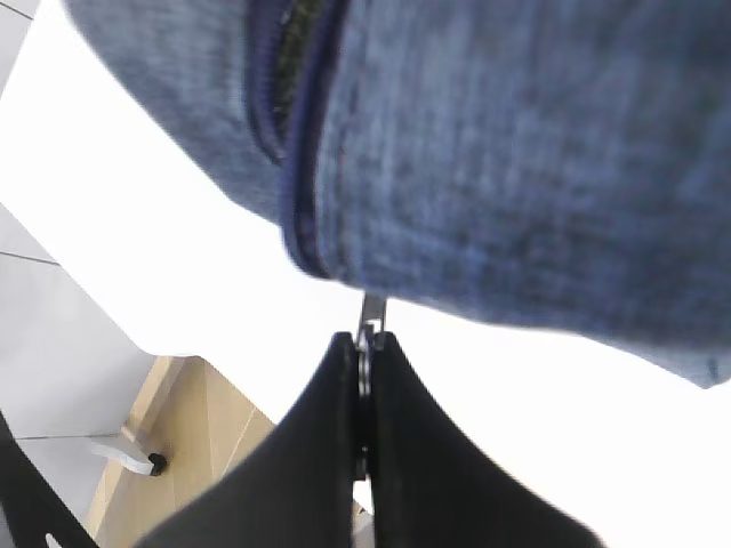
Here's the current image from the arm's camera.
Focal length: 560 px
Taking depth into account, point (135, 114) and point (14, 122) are 22.7 centimeters apart.
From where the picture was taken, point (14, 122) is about 53.5 centimeters away.
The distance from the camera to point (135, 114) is 39.1 centimeters.
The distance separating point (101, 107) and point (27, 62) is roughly 18.1 centimeters.
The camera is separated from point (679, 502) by 16.2 centimeters.
